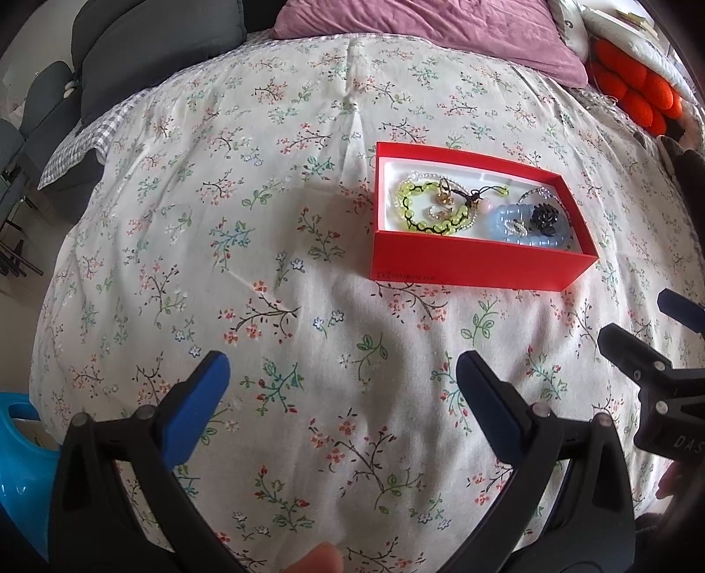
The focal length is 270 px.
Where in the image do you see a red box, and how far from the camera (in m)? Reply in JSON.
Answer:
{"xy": [480, 264], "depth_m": 0.161}

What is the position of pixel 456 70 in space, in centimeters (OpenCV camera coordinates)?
(17.8, -32.0, 29.9)

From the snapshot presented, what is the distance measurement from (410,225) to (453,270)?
0.042 metres

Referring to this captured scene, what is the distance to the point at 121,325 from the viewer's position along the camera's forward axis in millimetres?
189

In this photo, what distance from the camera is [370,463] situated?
0.457 ft

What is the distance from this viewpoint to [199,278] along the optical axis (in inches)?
7.90

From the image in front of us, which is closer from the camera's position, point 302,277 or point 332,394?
point 332,394

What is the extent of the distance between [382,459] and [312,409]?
0.056 meters

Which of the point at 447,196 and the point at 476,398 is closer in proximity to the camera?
the point at 476,398

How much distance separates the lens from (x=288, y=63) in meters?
0.327

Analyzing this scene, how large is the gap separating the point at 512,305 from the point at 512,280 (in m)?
0.021

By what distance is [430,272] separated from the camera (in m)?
0.177

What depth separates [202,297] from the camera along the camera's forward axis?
0.192 m

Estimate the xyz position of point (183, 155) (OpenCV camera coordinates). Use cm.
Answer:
(-22.4, -17.4, 31.1)

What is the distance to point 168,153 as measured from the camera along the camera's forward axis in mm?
324

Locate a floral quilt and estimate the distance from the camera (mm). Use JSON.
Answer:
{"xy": [264, 220], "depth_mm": 220}

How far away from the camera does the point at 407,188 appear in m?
0.184

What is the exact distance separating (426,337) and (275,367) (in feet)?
0.338

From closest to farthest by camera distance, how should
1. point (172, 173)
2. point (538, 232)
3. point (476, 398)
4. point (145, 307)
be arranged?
point (476, 398), point (538, 232), point (145, 307), point (172, 173)
